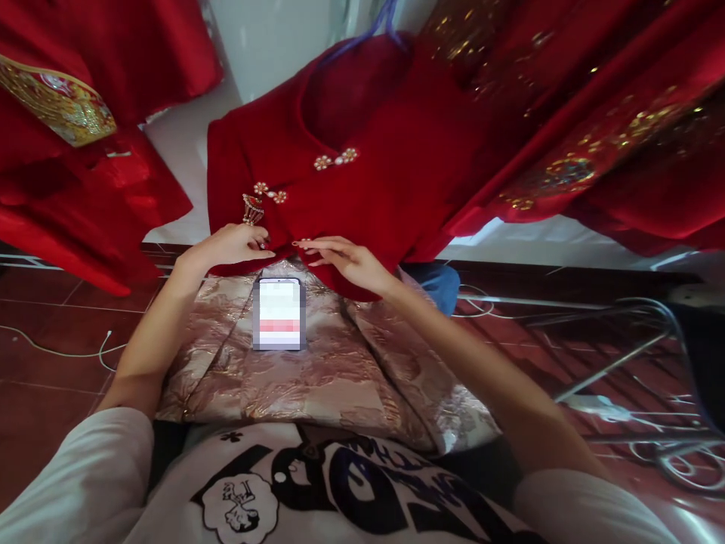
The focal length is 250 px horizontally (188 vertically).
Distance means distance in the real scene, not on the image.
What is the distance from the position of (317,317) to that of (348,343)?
0.291 feet

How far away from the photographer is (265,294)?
0.70 meters

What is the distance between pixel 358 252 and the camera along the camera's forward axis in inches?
13.23

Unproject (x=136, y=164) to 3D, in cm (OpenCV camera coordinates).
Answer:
(-56.2, -37.7, 49.6)

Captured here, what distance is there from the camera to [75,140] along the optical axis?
0.870 ft

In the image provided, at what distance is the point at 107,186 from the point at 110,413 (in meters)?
0.68

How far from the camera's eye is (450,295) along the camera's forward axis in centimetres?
60.2

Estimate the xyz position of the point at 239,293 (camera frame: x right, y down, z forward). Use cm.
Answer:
(-21.1, 4.9, 39.6)

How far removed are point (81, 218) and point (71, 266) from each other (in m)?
0.16

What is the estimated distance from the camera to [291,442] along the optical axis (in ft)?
0.67

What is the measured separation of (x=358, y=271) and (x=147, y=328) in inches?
10.83

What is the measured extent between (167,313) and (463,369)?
0.35 m

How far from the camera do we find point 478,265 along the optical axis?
140.3 cm

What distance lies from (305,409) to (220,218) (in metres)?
0.42

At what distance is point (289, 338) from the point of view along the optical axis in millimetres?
376

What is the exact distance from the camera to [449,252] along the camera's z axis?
1233 mm

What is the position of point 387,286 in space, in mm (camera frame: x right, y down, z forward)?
(29, 24, 338)

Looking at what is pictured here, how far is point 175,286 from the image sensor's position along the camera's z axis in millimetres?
242
